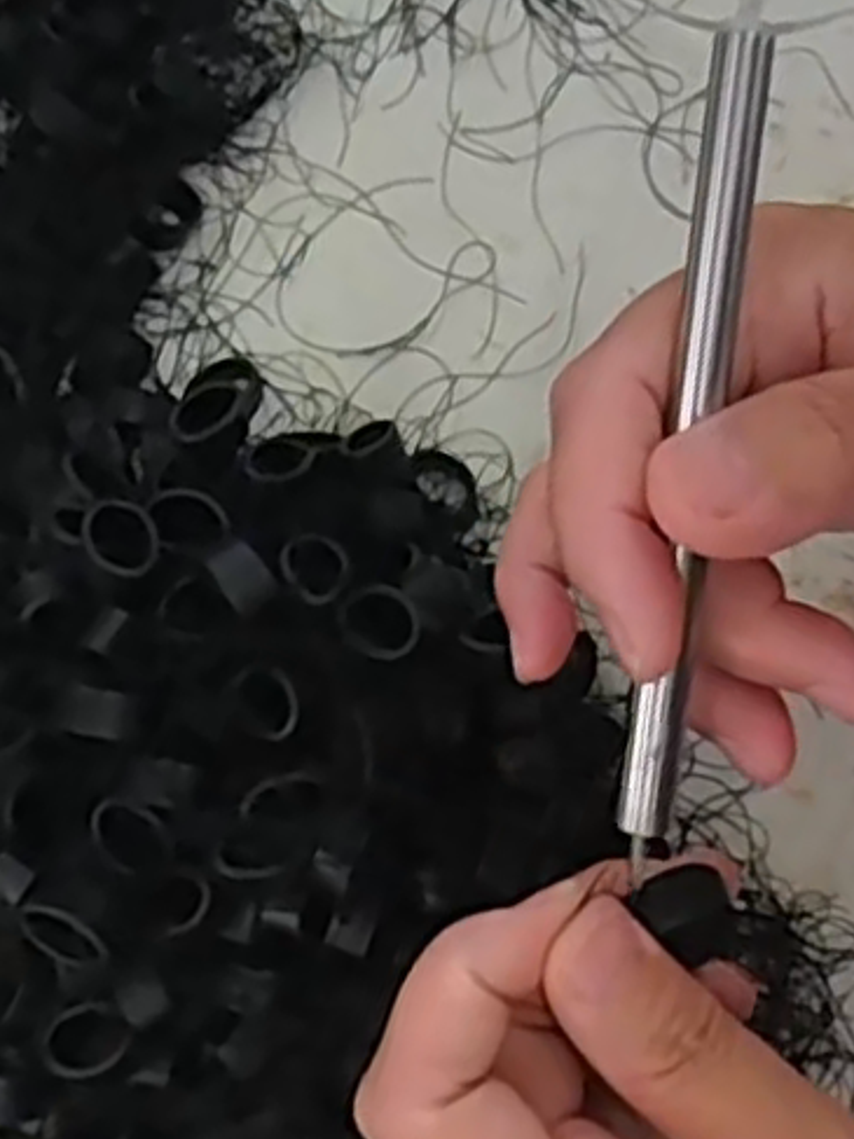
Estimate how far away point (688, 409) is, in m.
0.20
